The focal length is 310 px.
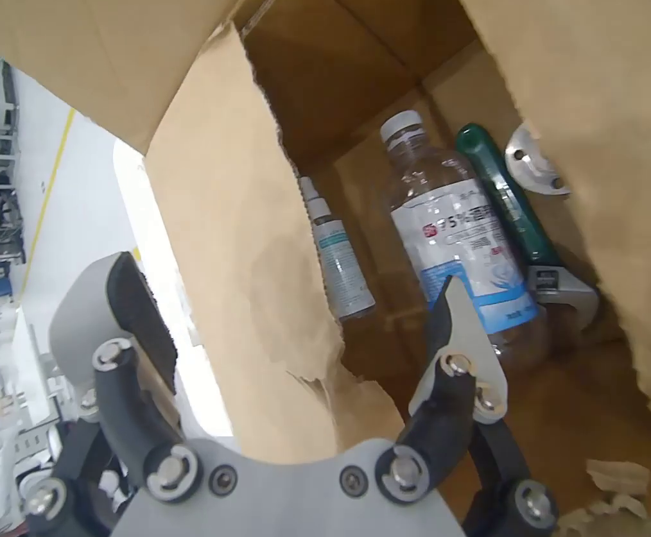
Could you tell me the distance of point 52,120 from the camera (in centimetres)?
247.1

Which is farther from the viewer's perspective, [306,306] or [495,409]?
[306,306]

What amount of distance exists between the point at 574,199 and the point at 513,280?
0.298 ft

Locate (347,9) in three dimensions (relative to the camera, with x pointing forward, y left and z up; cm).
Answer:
(15.3, -1.2, 13.3)

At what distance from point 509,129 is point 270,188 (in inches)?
7.14

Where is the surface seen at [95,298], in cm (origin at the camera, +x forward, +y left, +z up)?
(7.9, 6.5, -0.9)

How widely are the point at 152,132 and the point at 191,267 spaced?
9.3 centimetres

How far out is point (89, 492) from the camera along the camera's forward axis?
0.063 meters

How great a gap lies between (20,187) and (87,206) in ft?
8.326

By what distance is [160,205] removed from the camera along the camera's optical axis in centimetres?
19.8

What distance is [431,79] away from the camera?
238mm

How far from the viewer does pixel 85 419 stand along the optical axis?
2.74 inches

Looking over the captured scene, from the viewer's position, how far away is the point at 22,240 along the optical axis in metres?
3.879

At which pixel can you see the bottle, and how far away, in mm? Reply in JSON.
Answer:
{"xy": [457, 238], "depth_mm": 193}

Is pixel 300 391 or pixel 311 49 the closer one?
pixel 300 391

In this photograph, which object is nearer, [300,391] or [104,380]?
[104,380]

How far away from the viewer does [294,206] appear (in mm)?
129

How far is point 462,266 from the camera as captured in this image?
0.630ft
